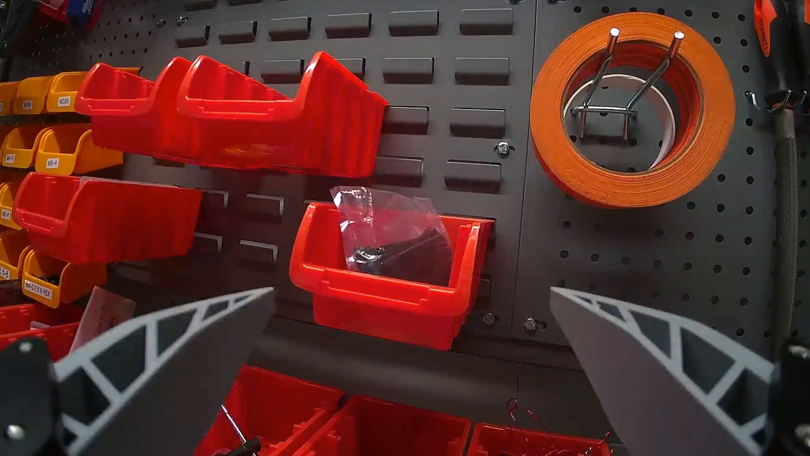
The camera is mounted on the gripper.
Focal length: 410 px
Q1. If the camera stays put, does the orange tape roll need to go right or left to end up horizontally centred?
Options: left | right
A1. left

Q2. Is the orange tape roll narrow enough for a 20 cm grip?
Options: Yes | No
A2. Yes

